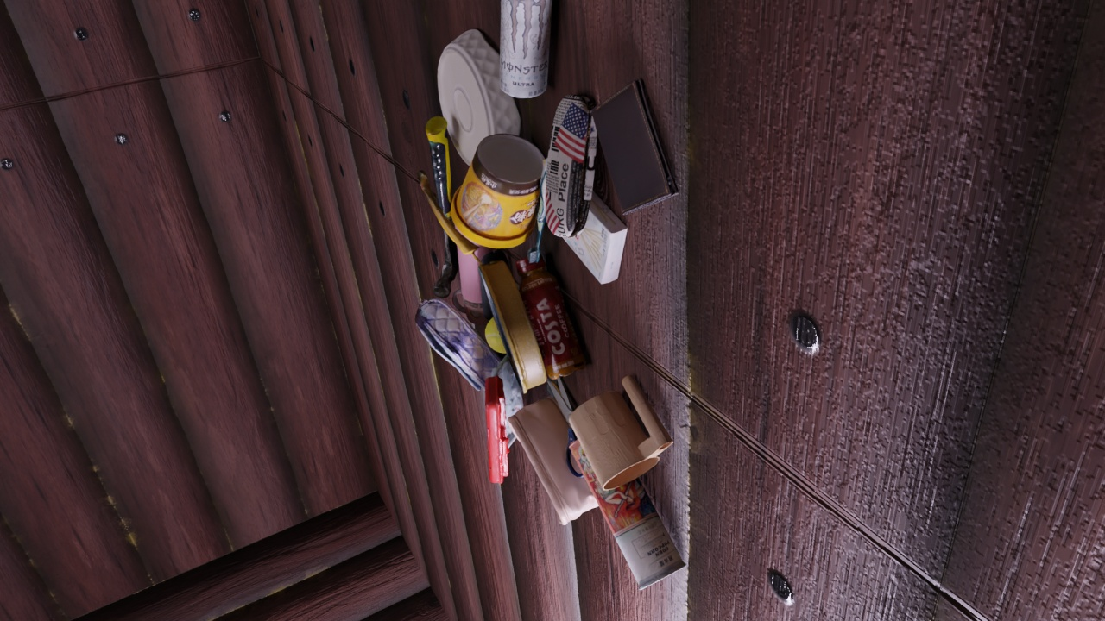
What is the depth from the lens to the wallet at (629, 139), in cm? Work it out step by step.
Edges: (613, 95), (651, 205)
True size across the line of sight ≈ 12.2 cm
Size in pixels = √((651 − 613)² + (205 − 95)²) = 116 px
Focal length ≈ 790 px
Depth = focal length × true size ÷ size in pixels = 790 × 12.2 ÷ 116 = 83.1 cm
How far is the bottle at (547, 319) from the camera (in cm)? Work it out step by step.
Edges: (527, 259), (566, 376)
True size across the line of sight ≈ 17.4 cm
Size in pixels = √((566 − 527)² + (376 − 259)²) = 123 px
Depth = focal length × true size ÷ size in pixels = 790 × 17.4 ÷ 123 = 111.8 cm
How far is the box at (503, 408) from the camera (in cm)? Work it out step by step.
Edges: (502, 359), (507, 477)
True size across the line of sight ≈ 20.3 cm
Size in pixels = √((507 − 502)² + (477 − 359)²) = 118 px
Depth = focal length × true size ÷ size in pixels = 790 × 20.3 ÷ 118 = 135.9 cm
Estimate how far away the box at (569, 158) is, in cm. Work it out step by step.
Edges: (578, 95), (562, 238)
True size across the line of sight ≈ 16.7 cm
Size in pixels = √((578 − 562)² + (238 − 95)²) = 144 px
Depth = focal length × true size ÷ size in pixels = 790 × 16.7 ÷ 144 = 91.6 cm
